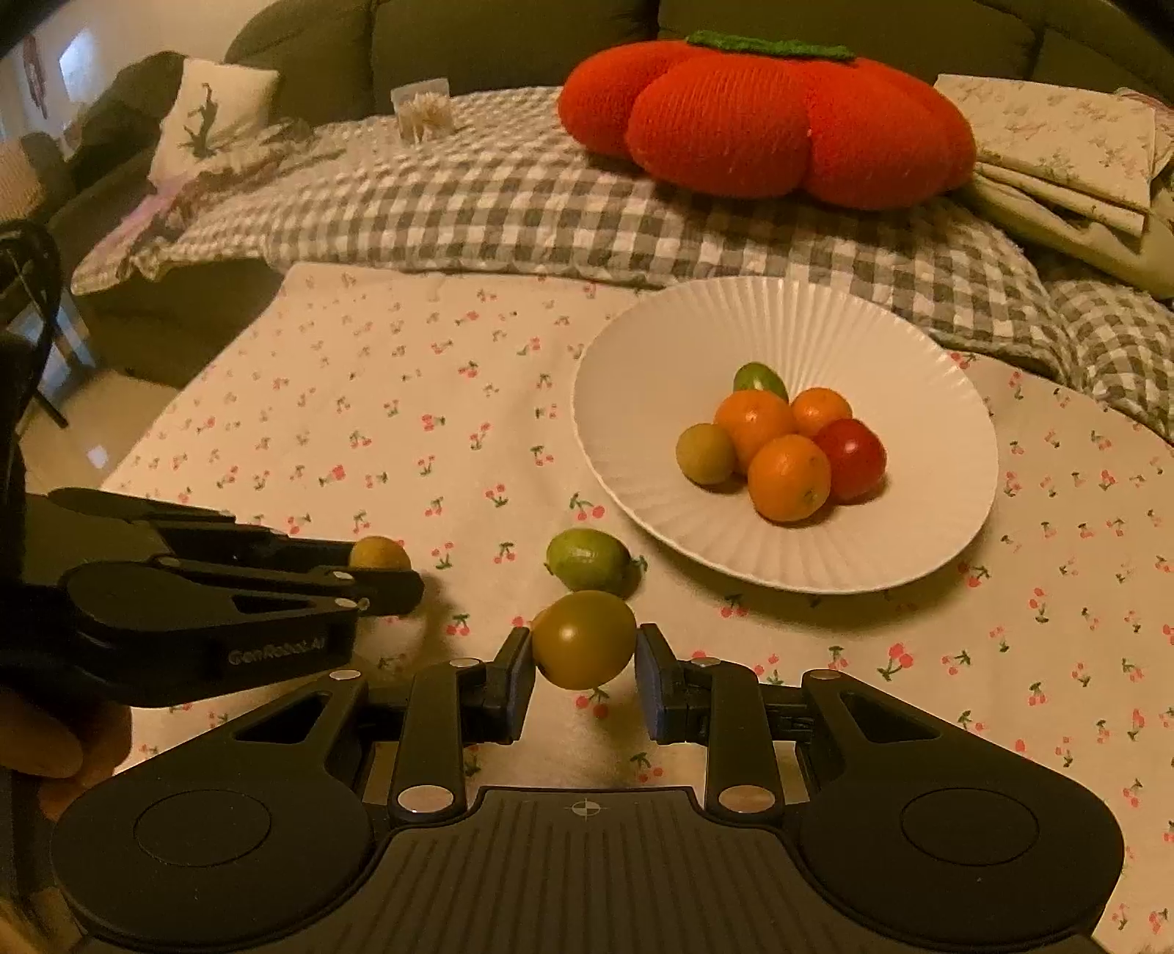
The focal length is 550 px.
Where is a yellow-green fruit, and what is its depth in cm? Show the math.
Position in the image: (706, 453)
Edges: (695, 424), (716, 487)
Size in pixels = √((716 - 695)² + (487 - 424)²) = 66 px
Actual size ≈ 2.9 cm
Depth = focal length × actual size / size in pixels = 550 × 2.9 / 66 = 24.2 cm
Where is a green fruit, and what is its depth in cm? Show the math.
Position in the image: (589, 562)
Edges: (546, 558), (630, 560)
Size in pixels = √((630 - 546)² + (560 - 558)²) = 84 px
Actual size ≈ 3.6 cm
Depth = focal length × actual size / size in pixels = 550 × 3.6 / 84 = 23.6 cm
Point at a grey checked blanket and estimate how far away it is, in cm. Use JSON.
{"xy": [478, 213], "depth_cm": 39.6}
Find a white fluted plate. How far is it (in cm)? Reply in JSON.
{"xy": [918, 353], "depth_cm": 25.9}
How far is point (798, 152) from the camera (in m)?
0.284
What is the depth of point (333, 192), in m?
0.450
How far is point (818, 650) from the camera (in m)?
0.206
